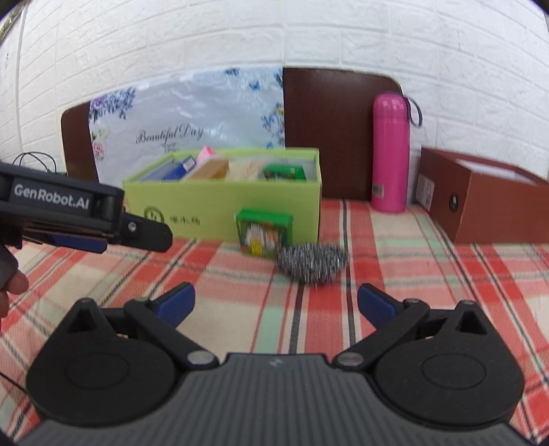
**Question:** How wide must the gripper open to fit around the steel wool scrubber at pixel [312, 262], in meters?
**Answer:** About 0.043 meters.

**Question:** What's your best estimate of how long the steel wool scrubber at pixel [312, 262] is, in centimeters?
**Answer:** About 7.4 centimeters.

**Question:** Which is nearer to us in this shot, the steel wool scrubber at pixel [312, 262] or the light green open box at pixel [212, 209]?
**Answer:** The steel wool scrubber.

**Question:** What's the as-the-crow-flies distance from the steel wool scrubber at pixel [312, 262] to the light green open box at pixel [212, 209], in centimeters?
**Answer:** About 14.4 centimeters.

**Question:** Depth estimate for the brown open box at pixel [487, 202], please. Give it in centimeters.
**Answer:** About 25.9 centimeters.

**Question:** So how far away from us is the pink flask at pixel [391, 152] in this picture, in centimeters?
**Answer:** About 36.1 centimeters.

